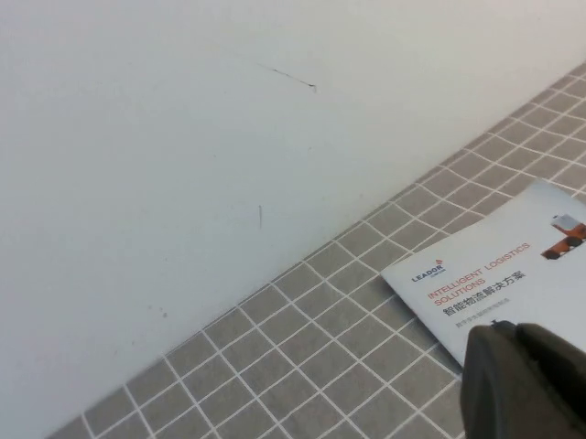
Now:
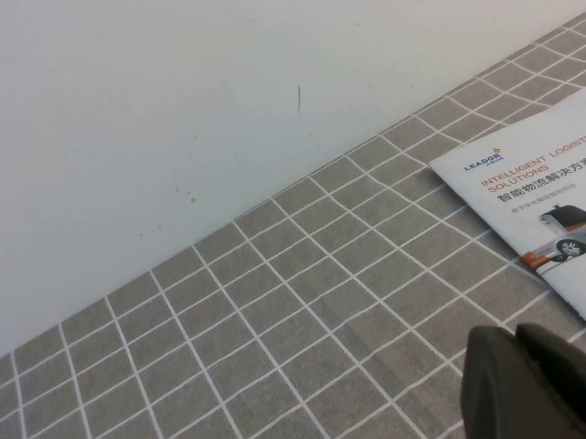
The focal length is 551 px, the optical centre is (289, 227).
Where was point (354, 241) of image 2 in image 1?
[319, 353]
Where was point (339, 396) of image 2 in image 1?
out of view
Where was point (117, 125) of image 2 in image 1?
[95, 259]
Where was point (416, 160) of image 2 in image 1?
[369, 267]
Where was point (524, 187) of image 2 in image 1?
[465, 301]
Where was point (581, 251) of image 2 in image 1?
hidden
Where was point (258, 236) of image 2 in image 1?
[228, 347]
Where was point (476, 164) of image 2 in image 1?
[422, 275]
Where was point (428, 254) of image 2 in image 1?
[387, 367]
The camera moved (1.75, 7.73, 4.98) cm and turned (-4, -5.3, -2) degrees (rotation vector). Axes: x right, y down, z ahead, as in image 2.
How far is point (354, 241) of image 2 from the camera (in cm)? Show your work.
Match in image 1: (319, 353)
Lens distortion: small
Without the rotation = (319, 353) rotated by (4, 5.3, 2) degrees = (366, 316)
Parallax in y = 316 - 241 = 75 px
Pixels from centre = 316 - 227 = 89 px
Depth = (focal length * move down - pixels from centre * move ahead) / parallax = (551 * 7.73 - 89 * 4.98) / 75 = (4259.23 - 443.22) / 75 = 3816.01 / 75 = 50.9 cm
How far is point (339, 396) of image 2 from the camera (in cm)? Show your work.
Match in image 1: out of view, so can't triangulate
Estimated depth: about 38.7 cm
